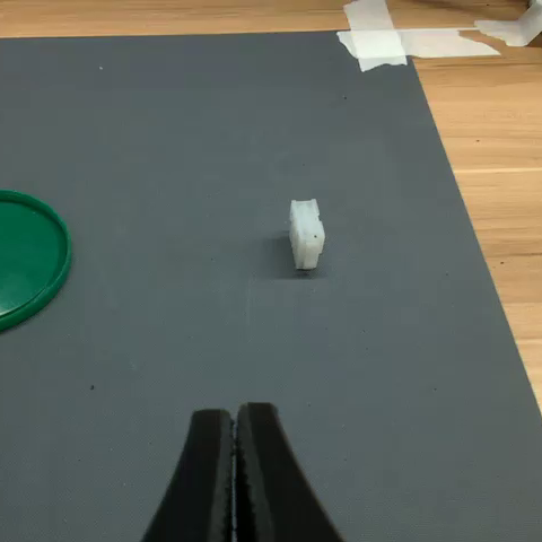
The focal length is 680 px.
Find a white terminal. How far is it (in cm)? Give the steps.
Position in the image: (306, 226)
Edges: (307, 201), (307, 269)
Size in the image = 269 - 201 = 68 px
Actual size ≈ 3.2 cm
Depth = focal length × actual size / size in the image = 680 × 3.2 / 68 = 32.0 cm
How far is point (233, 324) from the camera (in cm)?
31.2
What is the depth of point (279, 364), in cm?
29.8
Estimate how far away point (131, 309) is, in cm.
31.8
